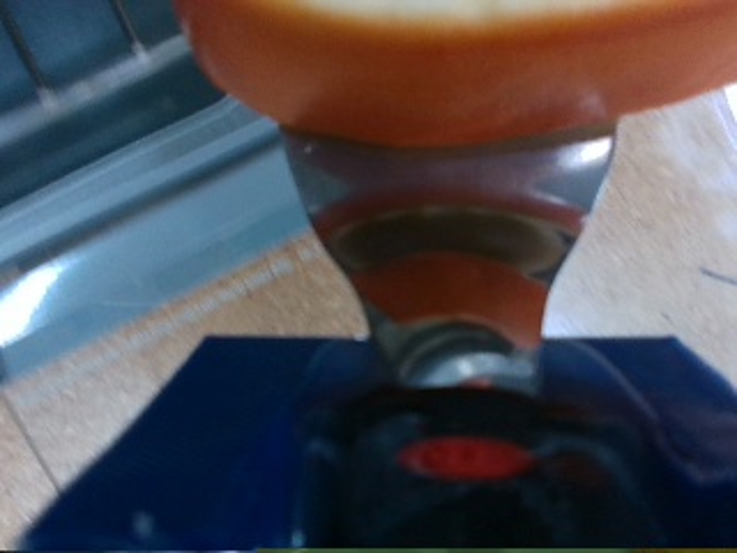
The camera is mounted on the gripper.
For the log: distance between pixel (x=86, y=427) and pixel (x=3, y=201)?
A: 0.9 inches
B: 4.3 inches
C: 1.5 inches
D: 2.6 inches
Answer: B
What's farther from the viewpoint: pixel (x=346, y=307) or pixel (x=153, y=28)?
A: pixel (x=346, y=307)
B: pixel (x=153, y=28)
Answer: A
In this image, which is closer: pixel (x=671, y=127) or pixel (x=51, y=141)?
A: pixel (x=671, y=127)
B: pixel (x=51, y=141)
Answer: B
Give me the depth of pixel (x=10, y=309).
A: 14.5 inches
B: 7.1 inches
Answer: B
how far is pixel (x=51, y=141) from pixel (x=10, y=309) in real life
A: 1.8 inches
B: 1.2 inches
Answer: A
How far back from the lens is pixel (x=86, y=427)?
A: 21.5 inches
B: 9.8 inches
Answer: B
